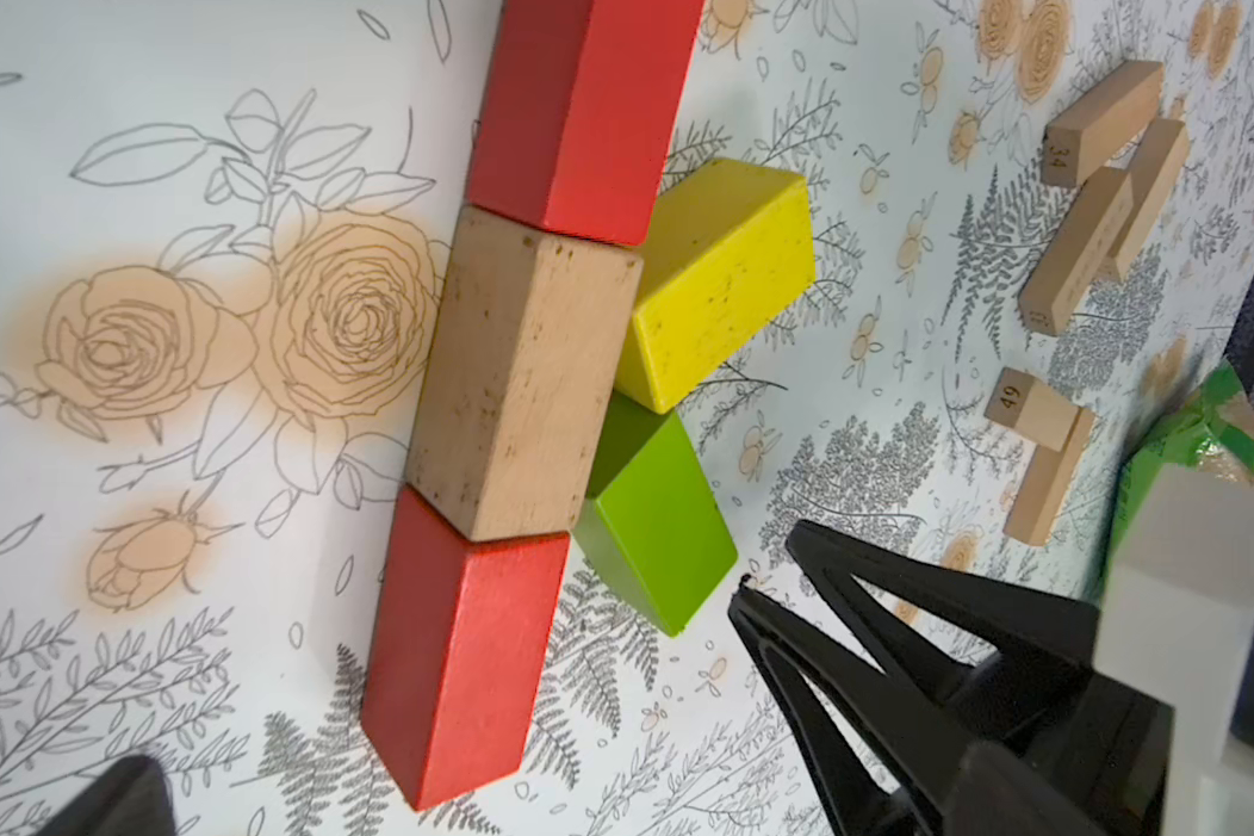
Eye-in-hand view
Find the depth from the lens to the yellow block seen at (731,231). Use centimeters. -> Approximately 18.3 cm.
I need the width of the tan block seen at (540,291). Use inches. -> 1.5 in
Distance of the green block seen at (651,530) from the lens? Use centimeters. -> It's 19.4 cm away.
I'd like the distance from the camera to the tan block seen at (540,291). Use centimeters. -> The camera is 15.2 cm from the tan block seen at (540,291).
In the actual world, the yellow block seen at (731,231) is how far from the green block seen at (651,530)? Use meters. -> Straight line: 0.069 m.
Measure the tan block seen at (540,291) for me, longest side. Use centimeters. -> Around 5.9 cm long.
